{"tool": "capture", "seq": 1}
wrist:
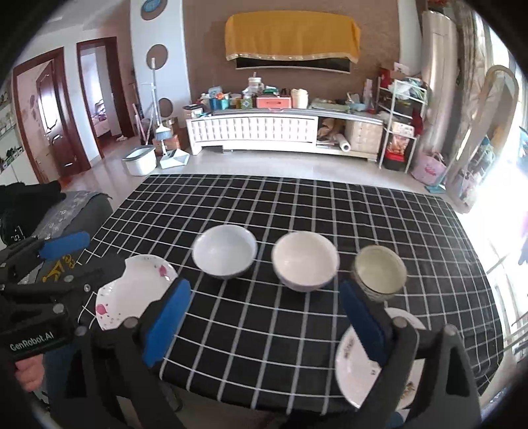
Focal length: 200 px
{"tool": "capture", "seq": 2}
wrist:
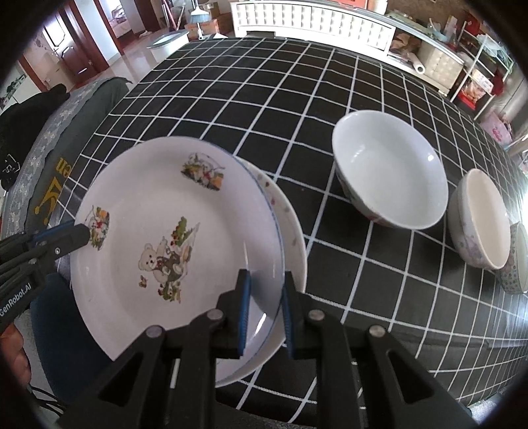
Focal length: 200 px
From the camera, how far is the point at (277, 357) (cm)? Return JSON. {"result_cm": 13.9}
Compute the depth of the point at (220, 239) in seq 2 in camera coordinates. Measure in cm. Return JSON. {"result_cm": 13.1}
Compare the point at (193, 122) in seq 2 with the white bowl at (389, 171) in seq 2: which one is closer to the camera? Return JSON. {"result": "white bowl at (389, 171) in seq 2"}
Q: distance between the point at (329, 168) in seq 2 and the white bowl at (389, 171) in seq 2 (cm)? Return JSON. {"result_cm": 6.3}
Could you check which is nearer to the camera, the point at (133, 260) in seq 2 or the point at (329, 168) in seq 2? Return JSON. {"result": "point at (133, 260) in seq 2"}
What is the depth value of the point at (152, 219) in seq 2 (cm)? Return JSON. {"result_cm": 13.9}
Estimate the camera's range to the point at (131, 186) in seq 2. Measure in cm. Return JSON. {"result_cm": 13.4}
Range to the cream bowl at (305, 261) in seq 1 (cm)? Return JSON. {"result_cm": 36.1}
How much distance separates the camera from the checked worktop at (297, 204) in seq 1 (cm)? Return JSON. {"result_cm": 51.2}
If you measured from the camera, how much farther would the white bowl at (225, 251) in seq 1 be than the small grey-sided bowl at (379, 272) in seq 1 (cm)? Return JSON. {"result_cm": 7.4}
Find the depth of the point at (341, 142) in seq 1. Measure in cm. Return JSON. {"result_cm": 156.9}
